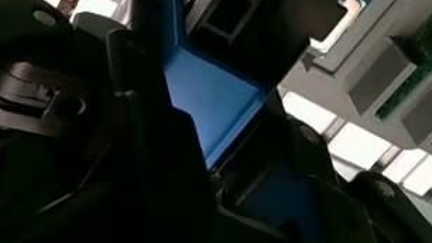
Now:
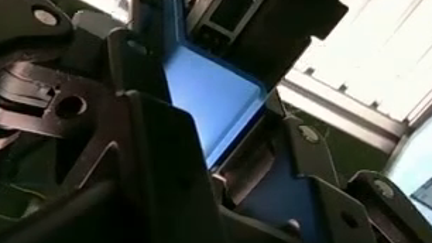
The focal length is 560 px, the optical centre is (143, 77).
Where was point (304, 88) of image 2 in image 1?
hidden
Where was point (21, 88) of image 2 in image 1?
moved
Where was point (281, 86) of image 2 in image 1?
hidden
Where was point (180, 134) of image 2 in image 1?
on the gripper
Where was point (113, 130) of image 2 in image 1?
on the gripper
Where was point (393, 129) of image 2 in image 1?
out of view
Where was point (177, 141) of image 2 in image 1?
on the gripper
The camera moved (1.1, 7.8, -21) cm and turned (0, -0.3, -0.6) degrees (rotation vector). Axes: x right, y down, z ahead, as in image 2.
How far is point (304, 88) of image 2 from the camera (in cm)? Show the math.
Match in image 1: hidden, so can't triangulate
Depth ≈ 54.8 cm
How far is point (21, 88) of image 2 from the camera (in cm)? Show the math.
Match in image 1: it moved, so can't triangulate
Depth ≈ 10.7 cm
